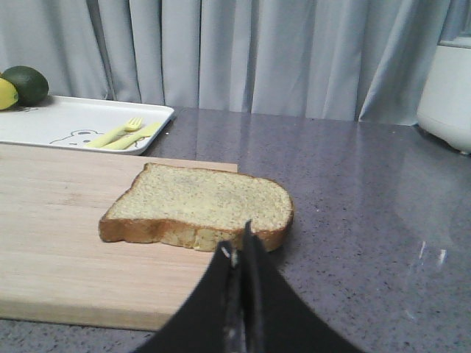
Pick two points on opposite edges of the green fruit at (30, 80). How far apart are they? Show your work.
Physical size: about 5.1 cm
Edges: (16, 90), (40, 74)
Size in the image = sqrt((40 - 16)^2 + (90 - 74)^2) = 29 px
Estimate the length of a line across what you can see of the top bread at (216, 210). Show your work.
Physical size: about 13.9 cm
Edges: (116, 200), (291, 218)
Size in the image = sqrt((291 - 116)^2 + (218 - 200)^2) = 176 px
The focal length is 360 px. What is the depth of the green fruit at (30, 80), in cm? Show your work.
Depth = focal length * physical size / size in the image = 360 * 5.1 / 29 = 63.3 cm
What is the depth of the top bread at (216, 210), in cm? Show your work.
Depth = focal length * physical size / size in the image = 360 * 13.9 / 176 = 28.4 cm
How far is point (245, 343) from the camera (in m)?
0.099
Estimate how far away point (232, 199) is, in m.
0.306
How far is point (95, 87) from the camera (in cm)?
75.3
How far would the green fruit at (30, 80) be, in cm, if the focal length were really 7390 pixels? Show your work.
Depth = focal length * physical size / size in the image = 7390 * 5.1 / 29 = 1299.6 cm
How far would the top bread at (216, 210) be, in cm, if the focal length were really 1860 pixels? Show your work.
Depth = focal length * physical size / size in the image = 1860 * 13.9 / 176 = 146.9 cm
